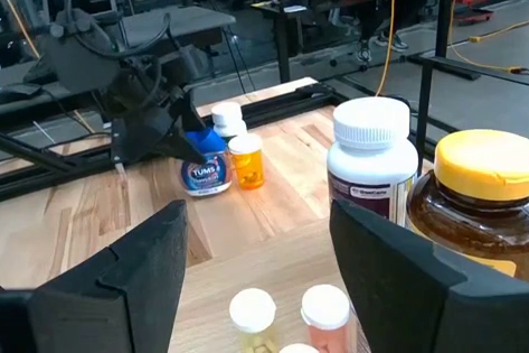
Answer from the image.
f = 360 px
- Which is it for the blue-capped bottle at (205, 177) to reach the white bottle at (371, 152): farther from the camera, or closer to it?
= closer
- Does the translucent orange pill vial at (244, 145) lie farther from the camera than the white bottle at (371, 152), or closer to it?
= farther
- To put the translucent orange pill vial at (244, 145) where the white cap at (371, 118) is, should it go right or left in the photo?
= right
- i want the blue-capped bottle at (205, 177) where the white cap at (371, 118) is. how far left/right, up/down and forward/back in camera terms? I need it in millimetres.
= right: 129, up: 56, back: 241
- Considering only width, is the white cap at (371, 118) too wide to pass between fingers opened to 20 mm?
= yes
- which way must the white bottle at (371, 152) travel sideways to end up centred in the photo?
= left
